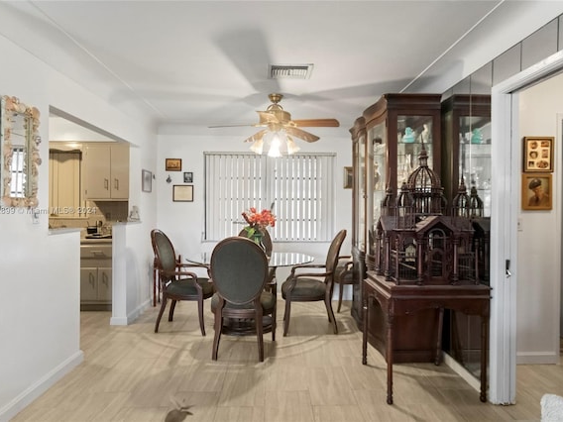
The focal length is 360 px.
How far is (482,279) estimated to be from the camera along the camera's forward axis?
8.26 ft

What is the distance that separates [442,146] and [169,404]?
9.35 feet

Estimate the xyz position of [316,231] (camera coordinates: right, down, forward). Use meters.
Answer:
(0.52, 0.30, 5.34)

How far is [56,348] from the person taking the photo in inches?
108

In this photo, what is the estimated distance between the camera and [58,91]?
2.80 metres

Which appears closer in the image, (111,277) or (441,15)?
(441,15)

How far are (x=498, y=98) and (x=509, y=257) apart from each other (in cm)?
105

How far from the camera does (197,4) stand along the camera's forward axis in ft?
6.78

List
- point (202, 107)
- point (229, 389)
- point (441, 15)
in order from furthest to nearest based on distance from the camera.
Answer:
point (202, 107) > point (229, 389) > point (441, 15)

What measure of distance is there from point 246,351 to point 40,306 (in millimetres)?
1676

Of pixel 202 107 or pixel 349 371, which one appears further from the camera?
pixel 202 107

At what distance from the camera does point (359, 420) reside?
2.19m

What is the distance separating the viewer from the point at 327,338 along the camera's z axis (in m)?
3.59

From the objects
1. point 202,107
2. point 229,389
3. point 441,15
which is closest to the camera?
point 441,15

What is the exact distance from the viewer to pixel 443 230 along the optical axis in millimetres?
2368

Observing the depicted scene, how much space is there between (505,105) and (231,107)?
276 cm

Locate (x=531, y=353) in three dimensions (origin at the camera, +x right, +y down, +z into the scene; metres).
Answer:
(2.13, 1.21, 3.03)

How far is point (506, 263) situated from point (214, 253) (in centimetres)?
212

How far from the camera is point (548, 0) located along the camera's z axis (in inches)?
74.3

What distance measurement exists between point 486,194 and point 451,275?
2.06ft

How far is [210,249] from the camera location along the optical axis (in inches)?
208

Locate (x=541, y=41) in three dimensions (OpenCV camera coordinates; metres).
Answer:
(1.44, -0.94, 1.97)

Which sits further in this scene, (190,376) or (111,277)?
(111,277)
